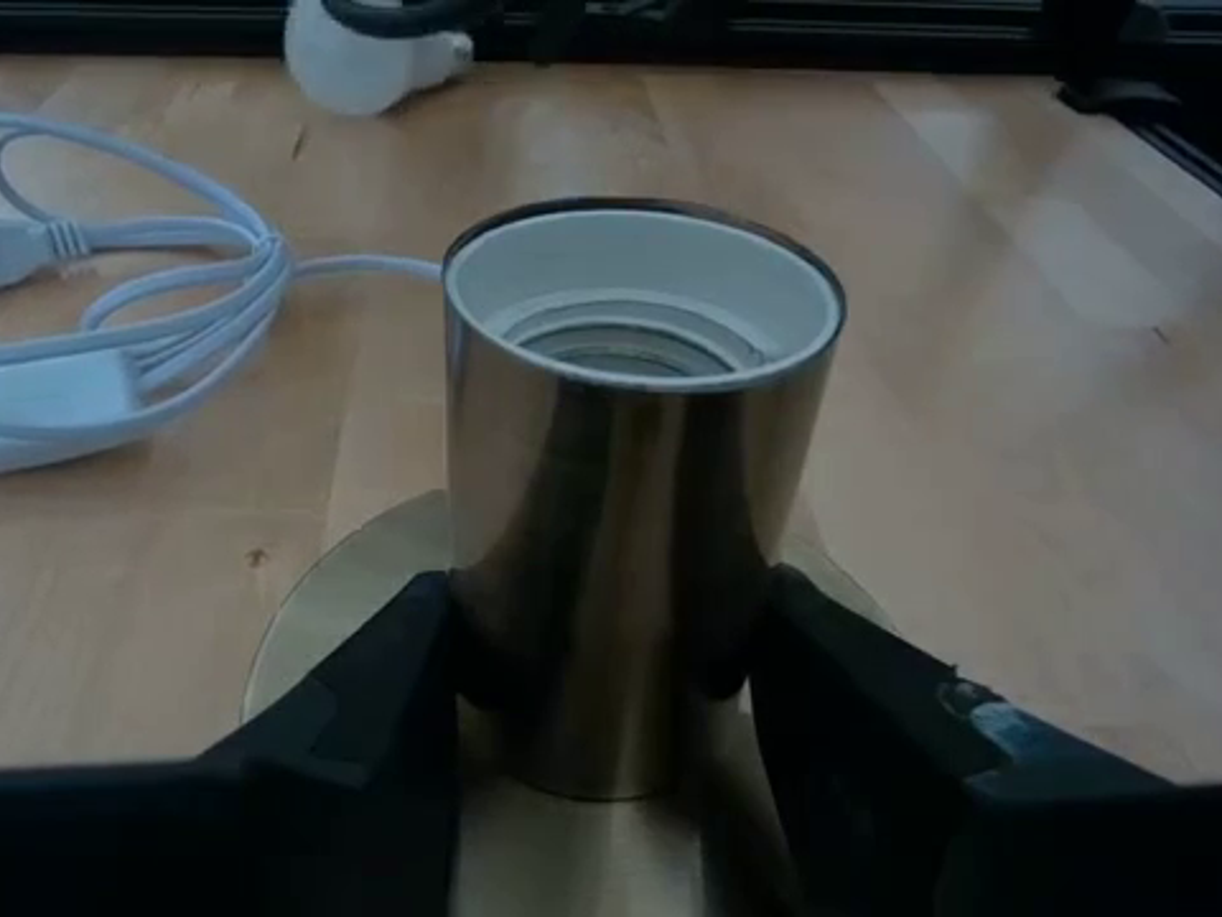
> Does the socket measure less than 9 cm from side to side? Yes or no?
Yes
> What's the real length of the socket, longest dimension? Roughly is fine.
Approx. 7 cm
